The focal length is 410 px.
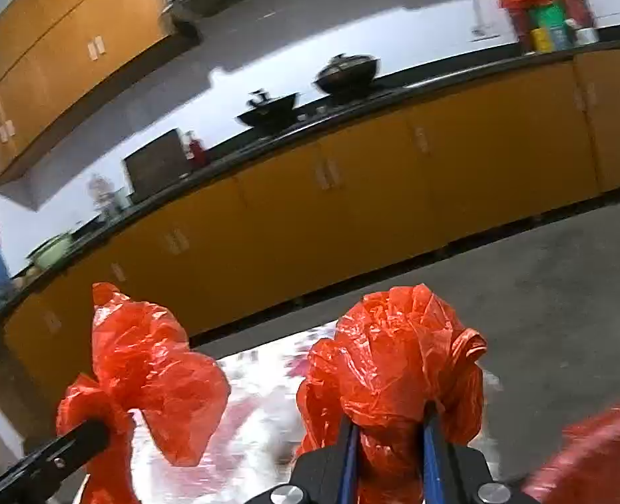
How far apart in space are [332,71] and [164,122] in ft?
3.608

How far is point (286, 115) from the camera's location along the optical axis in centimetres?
189.6

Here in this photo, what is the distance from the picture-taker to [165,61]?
2093 millimetres

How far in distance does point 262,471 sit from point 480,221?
5.284ft

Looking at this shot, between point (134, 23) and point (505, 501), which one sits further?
point (134, 23)

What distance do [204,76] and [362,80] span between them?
950 mm

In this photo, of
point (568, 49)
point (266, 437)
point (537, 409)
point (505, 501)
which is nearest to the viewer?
point (505, 501)

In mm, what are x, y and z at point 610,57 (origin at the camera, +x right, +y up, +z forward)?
(1264, 953, 1335)

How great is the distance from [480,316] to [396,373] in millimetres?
1337

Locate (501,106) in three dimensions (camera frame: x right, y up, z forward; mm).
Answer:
(762, 639, 1517)

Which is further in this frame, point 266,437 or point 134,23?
point 134,23

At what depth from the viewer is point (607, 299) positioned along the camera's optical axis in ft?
3.493

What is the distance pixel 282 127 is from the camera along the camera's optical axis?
75.33 inches

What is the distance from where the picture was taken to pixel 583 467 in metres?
0.230

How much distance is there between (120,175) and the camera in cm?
239.3

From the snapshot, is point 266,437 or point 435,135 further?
point 435,135

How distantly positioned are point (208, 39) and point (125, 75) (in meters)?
0.494

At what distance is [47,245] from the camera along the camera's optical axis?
7.411ft

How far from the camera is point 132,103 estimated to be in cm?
224.7

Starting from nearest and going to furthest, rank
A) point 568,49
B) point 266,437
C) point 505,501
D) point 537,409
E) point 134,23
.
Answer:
point 505,501 → point 266,437 → point 537,409 → point 568,49 → point 134,23

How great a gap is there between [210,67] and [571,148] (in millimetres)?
1908

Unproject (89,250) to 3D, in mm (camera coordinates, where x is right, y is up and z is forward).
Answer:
(-1180, 50, 1965)

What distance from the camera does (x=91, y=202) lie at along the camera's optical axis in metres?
2.476
